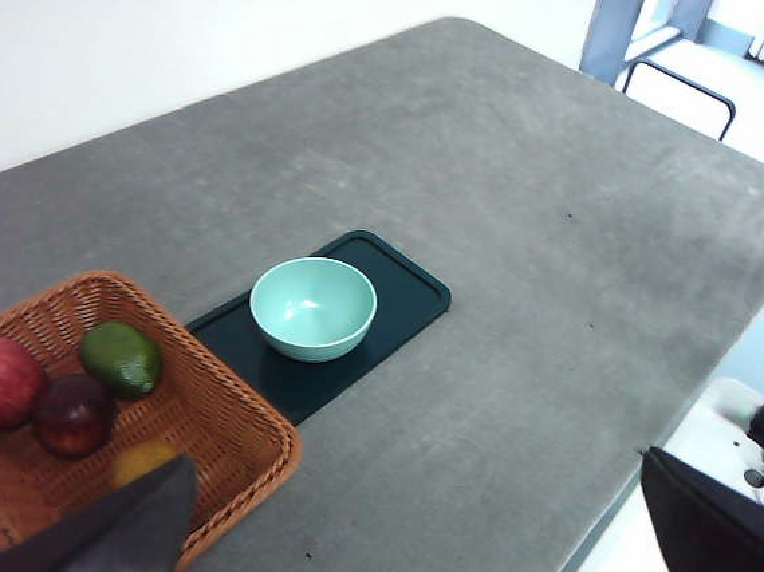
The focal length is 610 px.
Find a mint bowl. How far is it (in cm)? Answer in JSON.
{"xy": [314, 308], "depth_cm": 65.3}
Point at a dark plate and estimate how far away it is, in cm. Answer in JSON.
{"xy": [400, 287], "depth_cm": 69.7}
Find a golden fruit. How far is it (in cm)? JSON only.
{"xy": [121, 359], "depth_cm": 51.7}
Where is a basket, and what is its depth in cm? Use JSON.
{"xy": [243, 425], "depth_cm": 51.1}
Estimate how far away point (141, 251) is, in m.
0.691
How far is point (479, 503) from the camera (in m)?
0.533
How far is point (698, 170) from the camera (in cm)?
93.5
